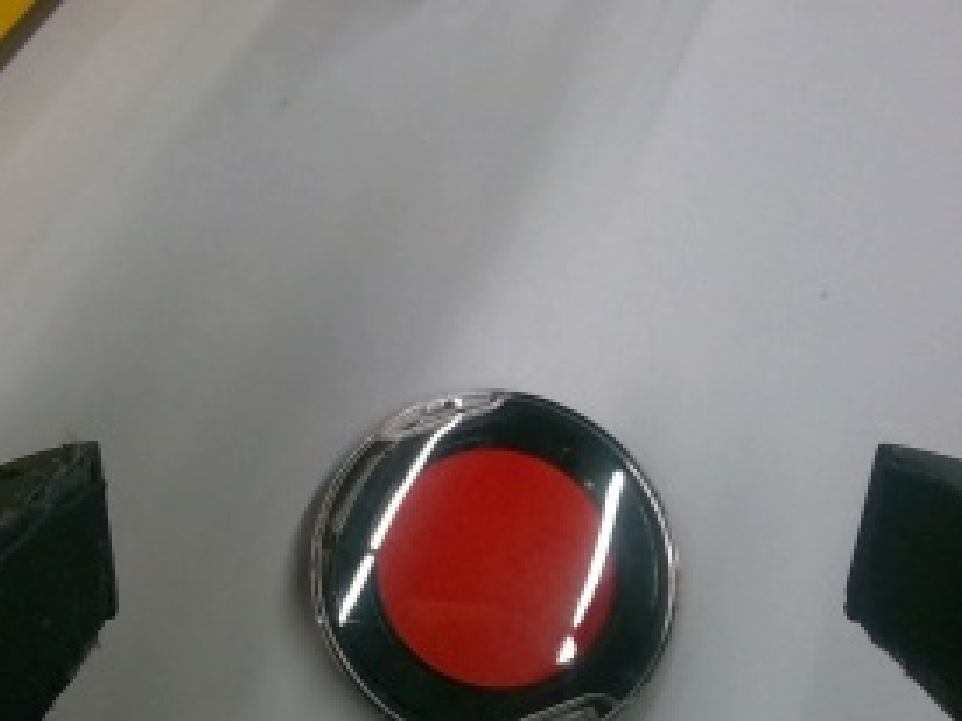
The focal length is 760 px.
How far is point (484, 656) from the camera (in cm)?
12.7
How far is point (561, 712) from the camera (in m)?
0.124
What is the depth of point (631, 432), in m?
0.149
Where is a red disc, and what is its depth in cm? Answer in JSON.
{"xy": [491, 575], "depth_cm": 13.2}
